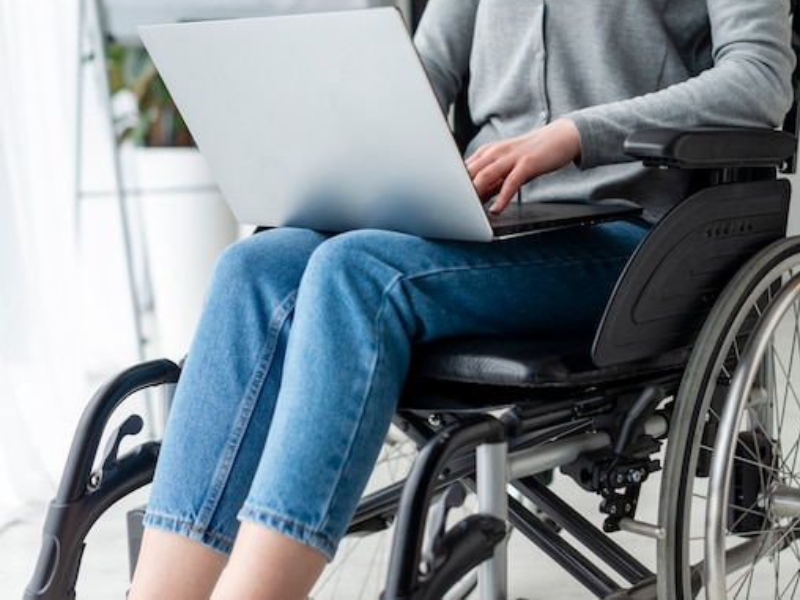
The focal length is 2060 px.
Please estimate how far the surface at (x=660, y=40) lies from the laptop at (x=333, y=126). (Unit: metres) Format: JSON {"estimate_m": 0.46}
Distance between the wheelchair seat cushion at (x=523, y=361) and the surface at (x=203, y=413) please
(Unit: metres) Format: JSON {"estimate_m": 0.33}
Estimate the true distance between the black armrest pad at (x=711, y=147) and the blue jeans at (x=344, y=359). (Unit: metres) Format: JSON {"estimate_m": 0.44}
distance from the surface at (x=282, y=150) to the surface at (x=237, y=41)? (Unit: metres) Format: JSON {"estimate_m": 0.14}
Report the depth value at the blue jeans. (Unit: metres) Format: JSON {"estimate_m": 1.96}
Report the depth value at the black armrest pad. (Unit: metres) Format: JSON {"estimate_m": 2.09}
